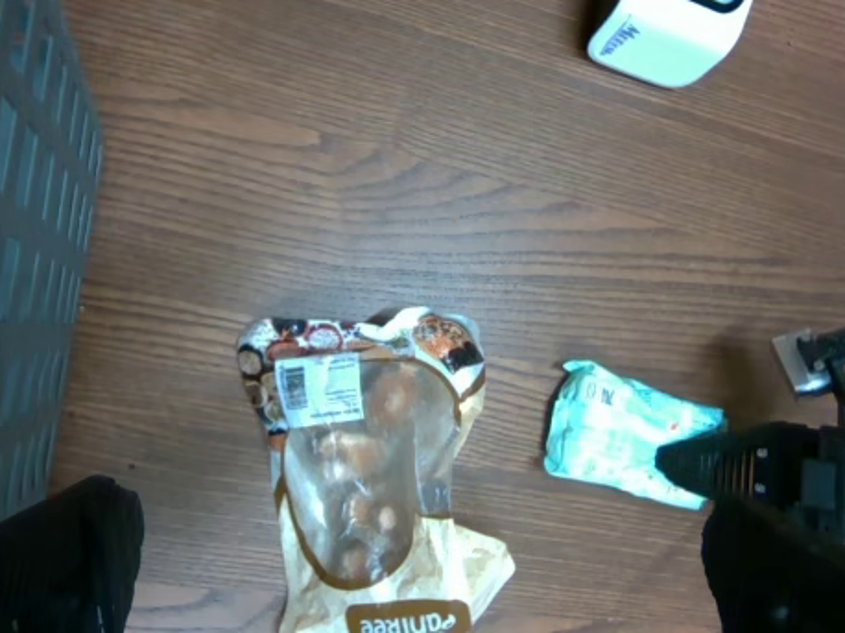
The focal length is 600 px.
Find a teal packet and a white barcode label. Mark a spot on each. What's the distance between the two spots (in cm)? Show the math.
Teal packet: at (618, 419), depth ≈ 39.3 cm
White barcode label: at (318, 381), depth ≈ 34.1 cm
Gap across the image ≈ 19.1 cm
Depth gap = 39.3 - 34.1 = 5.2 cm
Total distance = √(gap across the image² + depth gap²) = √(19.1² + 5.2²) = 19.8 cm
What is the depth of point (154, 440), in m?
0.345
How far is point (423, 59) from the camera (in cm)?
40.4
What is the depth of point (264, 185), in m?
0.371
